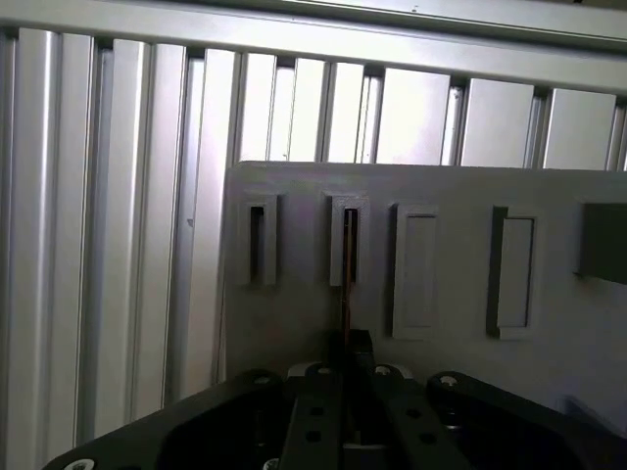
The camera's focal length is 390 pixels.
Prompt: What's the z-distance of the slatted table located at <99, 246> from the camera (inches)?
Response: It's roughly 6.9in from the lens.

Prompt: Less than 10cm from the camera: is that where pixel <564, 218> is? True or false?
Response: false

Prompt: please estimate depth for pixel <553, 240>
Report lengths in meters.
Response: Roughly 0.172m.

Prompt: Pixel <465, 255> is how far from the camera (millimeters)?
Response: Approximately 170mm.

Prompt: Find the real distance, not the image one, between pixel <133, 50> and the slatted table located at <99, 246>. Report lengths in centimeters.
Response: Close to 8.8cm.

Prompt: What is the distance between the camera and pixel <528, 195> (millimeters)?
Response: Approximately 170mm.

